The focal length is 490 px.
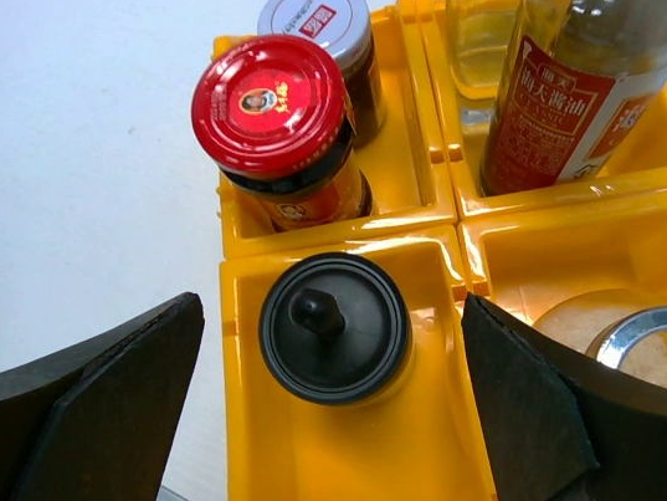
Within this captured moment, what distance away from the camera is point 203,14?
0.402 metres

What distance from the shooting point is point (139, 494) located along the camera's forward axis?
10.7 cm

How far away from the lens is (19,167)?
1.268 feet

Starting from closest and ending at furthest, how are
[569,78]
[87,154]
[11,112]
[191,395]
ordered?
[569,78] → [191,395] → [87,154] → [11,112]

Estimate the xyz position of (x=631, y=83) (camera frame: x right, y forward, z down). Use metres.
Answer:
(0.104, 0.165, -0.058)

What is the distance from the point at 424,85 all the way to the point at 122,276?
0.238 m

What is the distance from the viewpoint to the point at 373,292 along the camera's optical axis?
19.6 centimetres

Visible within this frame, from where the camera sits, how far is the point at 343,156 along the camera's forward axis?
0.219m

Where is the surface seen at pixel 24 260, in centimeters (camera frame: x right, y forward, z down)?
(-22.6, 36.0, 0.7)

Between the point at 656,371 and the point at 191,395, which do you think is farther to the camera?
the point at 191,395

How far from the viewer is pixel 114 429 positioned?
9.6cm

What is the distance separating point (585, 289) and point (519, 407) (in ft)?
0.722

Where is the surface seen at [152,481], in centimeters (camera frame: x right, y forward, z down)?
(-4.2, 11.4, 5.4)

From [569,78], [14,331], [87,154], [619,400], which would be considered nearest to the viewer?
[619,400]

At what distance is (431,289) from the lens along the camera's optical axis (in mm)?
258

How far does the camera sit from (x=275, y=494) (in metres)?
0.243

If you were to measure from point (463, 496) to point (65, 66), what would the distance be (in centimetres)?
43.8

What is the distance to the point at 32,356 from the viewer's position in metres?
0.336

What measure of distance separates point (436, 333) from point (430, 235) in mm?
82

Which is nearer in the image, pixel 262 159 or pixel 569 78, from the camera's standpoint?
pixel 569 78

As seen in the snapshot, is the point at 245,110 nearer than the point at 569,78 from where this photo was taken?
No

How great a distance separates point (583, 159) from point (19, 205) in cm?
38.7

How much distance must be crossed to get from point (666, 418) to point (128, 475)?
9.9 centimetres
